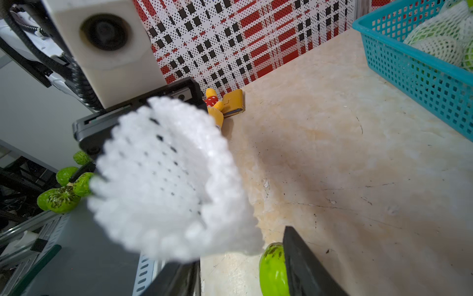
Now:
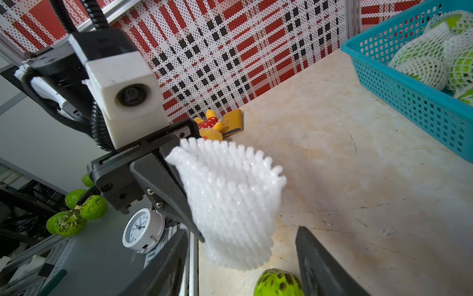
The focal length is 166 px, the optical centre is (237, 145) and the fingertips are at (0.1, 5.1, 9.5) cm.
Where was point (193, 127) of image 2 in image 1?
[195, 90]
